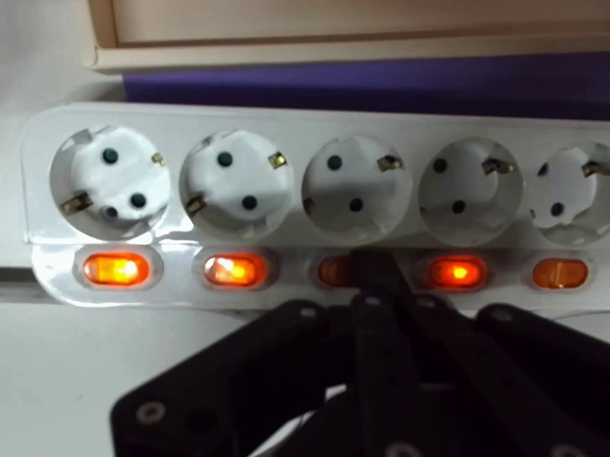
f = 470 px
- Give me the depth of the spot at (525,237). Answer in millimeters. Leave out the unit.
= 178
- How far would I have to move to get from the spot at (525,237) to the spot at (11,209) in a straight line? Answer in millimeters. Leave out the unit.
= 207
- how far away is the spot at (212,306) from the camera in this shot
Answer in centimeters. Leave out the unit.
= 17.5
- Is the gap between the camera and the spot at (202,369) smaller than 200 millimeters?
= yes
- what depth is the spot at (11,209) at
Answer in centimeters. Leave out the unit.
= 19.3
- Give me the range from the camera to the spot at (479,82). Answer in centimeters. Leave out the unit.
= 19.5
